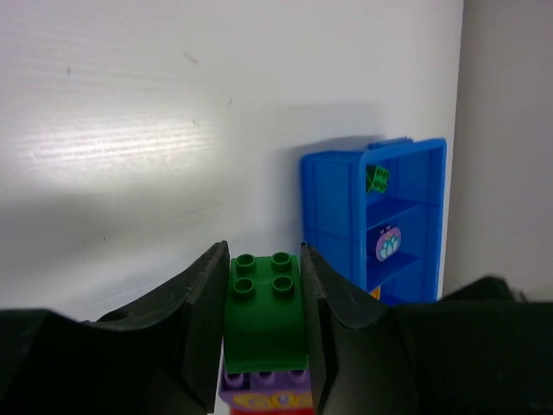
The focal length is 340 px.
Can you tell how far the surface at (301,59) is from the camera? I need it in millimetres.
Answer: 359
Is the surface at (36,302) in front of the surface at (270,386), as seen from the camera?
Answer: no
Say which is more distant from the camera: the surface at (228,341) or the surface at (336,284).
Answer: surface at (228,341)
